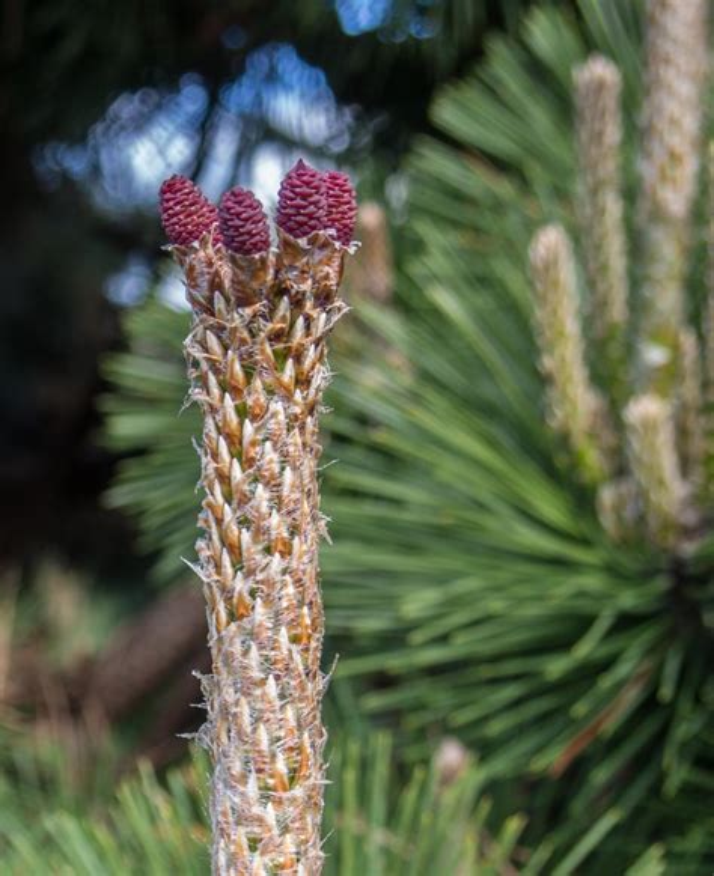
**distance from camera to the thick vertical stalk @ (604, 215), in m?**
0.367

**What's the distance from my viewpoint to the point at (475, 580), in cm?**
36.0

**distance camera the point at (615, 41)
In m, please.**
0.457

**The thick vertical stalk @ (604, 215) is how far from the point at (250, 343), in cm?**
16.7

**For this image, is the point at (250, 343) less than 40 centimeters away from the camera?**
yes

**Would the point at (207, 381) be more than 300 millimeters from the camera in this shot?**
no

